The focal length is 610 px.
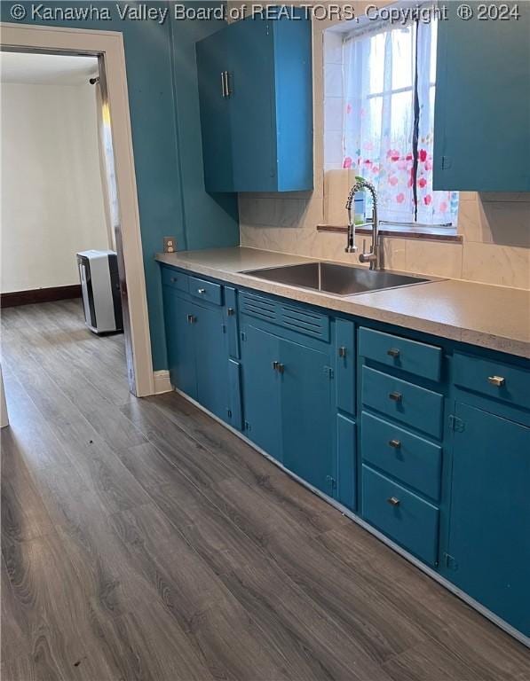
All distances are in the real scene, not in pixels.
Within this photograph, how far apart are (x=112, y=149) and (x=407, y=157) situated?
177 centimetres

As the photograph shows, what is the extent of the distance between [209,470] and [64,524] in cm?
72

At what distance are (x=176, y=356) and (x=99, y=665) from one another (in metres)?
2.26

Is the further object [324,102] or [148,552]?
[324,102]

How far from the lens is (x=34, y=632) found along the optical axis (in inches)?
76.4

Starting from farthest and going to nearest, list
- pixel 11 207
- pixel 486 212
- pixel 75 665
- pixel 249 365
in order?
pixel 11 207
pixel 249 365
pixel 486 212
pixel 75 665

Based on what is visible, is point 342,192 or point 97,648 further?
point 342,192

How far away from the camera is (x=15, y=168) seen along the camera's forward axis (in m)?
6.89

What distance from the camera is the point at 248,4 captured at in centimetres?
352

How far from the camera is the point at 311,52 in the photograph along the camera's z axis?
311cm

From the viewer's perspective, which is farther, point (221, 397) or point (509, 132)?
point (221, 397)

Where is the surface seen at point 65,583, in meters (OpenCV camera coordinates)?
(-0.72, 0.87, 2.17)

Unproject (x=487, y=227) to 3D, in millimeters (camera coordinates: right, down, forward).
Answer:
(857, -435, 2326)

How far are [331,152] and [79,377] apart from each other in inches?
97.9

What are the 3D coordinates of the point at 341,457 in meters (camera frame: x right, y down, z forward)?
(0.31, 0.47, 2.42)

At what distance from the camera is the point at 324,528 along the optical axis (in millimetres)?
2428

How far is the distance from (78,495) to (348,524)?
123 cm

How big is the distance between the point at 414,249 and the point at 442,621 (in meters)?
1.52

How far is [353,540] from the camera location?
234cm

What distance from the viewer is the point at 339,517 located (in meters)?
2.50

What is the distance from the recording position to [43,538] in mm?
2443

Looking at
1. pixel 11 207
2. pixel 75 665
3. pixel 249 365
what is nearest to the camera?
pixel 75 665

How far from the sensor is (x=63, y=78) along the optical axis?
21.3 ft
